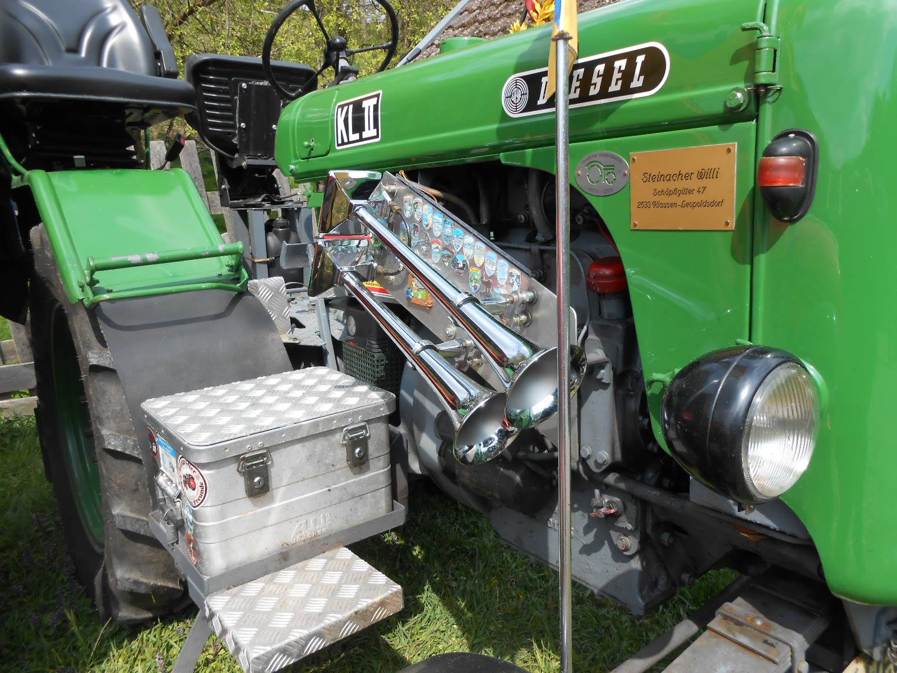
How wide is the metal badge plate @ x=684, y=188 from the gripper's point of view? 0.16 m
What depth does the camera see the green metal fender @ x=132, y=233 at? 2.12 m
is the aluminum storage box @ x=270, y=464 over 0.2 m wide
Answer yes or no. yes
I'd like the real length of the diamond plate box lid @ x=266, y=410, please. 0.44 m
